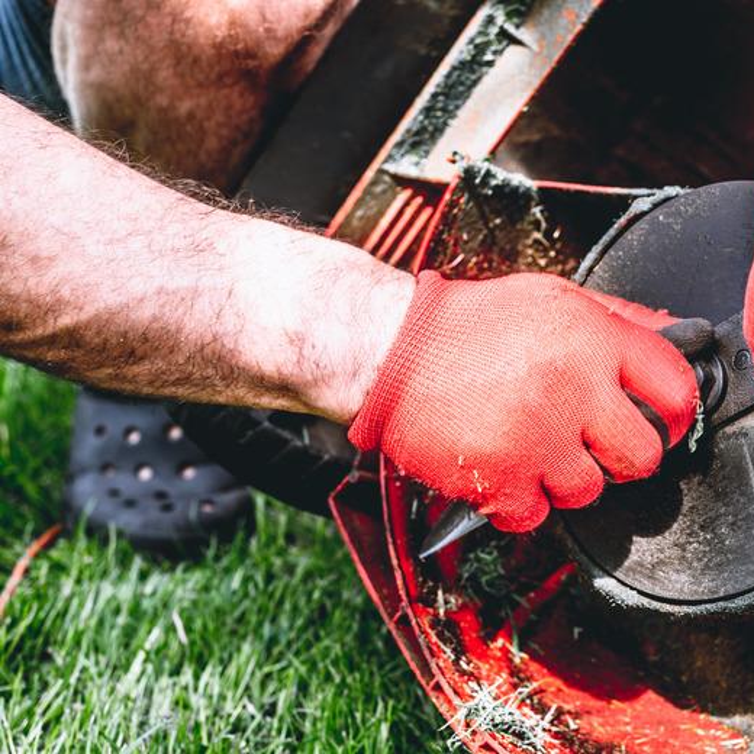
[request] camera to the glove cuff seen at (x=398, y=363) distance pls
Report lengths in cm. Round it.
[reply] Somewhere near 60 centimetres.
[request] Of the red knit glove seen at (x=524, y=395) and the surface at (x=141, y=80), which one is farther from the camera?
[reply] I think the surface at (x=141, y=80).
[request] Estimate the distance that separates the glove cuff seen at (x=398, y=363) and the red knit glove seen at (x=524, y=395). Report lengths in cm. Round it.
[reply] Roughly 5 centimetres.
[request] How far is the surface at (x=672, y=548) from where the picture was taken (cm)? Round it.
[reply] Estimated at 64 centimetres.
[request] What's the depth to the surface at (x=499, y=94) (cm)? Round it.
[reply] It's about 72 centimetres away.
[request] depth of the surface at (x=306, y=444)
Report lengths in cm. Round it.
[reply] I'd estimate 75 centimetres.
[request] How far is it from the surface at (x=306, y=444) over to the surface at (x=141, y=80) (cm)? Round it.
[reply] Looks like 20 centimetres.
